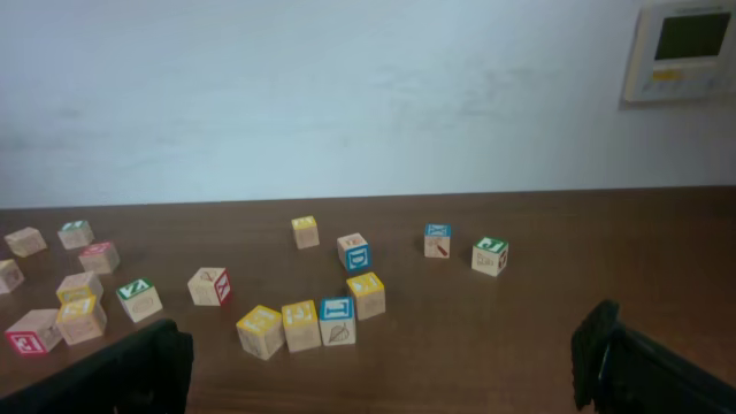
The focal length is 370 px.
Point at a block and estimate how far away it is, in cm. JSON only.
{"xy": [259, 327], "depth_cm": 32.9}
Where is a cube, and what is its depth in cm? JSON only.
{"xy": [366, 286], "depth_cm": 37.0}
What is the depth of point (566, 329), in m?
0.340
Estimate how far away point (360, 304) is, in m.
0.362
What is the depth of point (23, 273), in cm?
49.9
